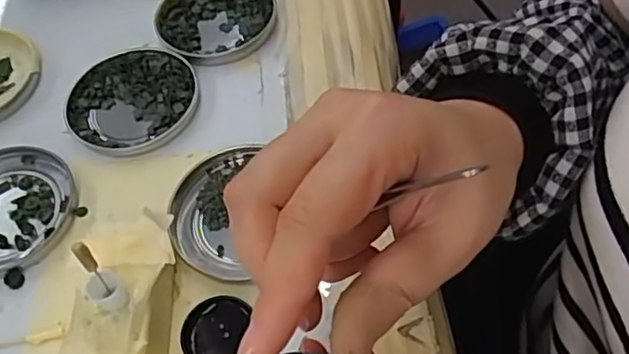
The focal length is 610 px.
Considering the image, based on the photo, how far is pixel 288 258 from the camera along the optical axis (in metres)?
0.17

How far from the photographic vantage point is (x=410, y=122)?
0.19 m

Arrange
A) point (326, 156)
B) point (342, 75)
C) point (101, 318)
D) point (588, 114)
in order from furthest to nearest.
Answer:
1. point (342, 75)
2. point (101, 318)
3. point (588, 114)
4. point (326, 156)

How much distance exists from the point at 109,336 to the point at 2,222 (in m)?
0.12

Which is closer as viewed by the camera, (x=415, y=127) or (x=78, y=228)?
(x=415, y=127)

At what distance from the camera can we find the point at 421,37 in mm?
1297

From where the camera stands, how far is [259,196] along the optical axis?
0.611ft

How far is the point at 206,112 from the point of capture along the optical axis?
0.36 m

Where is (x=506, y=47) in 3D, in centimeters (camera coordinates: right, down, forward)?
(7.8, -5.3, 24.8)

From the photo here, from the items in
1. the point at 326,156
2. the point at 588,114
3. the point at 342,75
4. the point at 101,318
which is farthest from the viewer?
the point at 342,75

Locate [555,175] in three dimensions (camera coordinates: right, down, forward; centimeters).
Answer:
(10.0, -0.1, 25.1)

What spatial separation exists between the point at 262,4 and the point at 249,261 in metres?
0.26

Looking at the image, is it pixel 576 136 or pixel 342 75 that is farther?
pixel 342 75

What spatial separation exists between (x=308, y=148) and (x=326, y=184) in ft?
0.07

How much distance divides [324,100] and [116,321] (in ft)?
0.45

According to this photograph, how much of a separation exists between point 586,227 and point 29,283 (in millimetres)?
268

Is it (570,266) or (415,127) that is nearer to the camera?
(415,127)

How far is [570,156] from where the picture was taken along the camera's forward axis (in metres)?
0.25

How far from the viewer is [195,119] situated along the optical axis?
0.36 m

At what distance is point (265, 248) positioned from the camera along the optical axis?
7.23 inches

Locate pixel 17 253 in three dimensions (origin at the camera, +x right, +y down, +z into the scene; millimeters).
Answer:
(-157, 41, 323)

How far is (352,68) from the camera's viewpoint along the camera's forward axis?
1.239ft

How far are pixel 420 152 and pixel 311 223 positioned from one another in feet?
0.14
